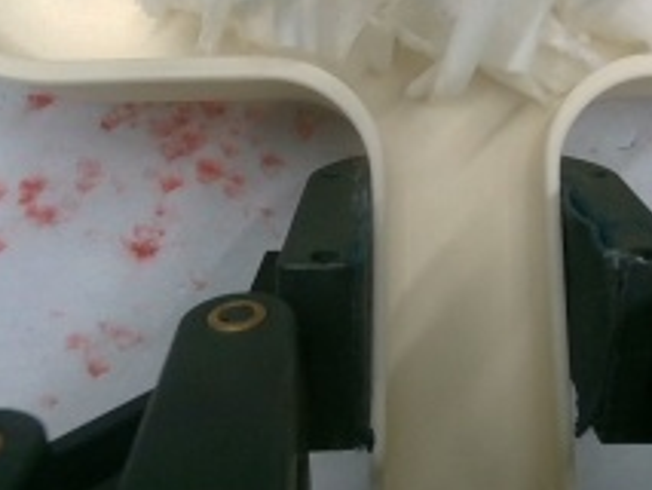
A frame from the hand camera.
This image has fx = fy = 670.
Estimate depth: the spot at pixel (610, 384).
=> 7 cm
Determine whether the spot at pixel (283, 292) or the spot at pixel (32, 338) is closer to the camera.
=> the spot at pixel (283, 292)
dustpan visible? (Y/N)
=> Y
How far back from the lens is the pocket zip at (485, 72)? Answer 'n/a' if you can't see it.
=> n/a
